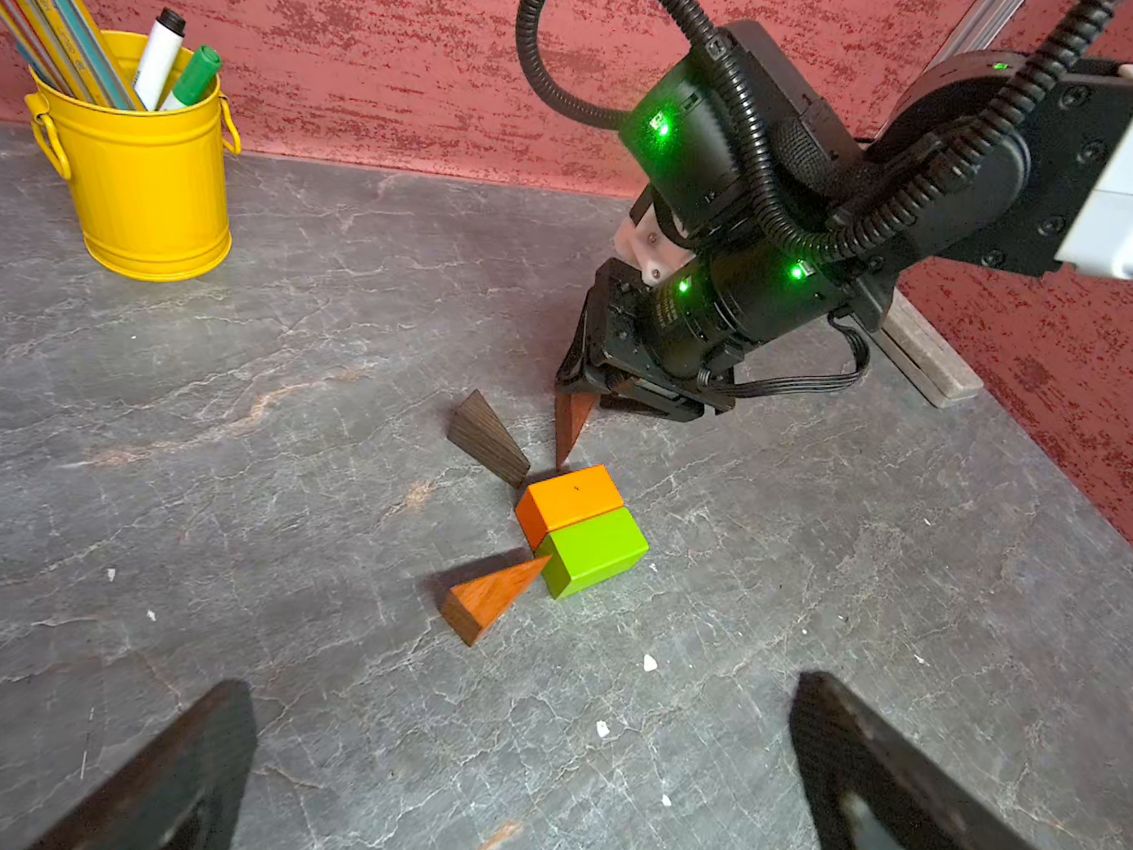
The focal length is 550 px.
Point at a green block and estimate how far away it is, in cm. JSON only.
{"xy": [592, 549], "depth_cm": 32.9}
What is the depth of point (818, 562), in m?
0.419
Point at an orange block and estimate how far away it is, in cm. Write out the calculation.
Pixel: (570, 499)
Edges: (521, 523), (611, 479)
Size in pixels = √((611 - 521)² + (523 - 479)²) = 100 px
Physical size ≈ 6.5 cm
Distance from the camera = focal length · physical size / size in pixels = 550 · 6.5 / 100 = 35.8 cm
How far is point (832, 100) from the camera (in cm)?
71.8
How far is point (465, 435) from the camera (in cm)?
37.0
